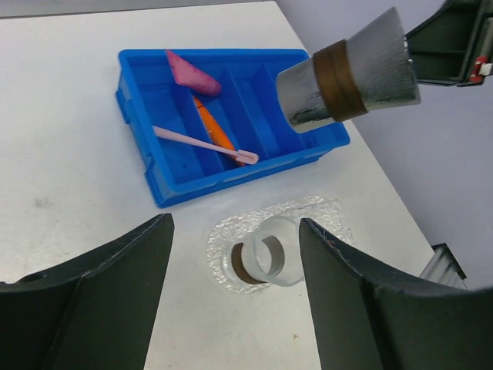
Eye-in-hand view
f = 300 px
- fingertip distance (the blue bin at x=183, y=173): 0.315 m.
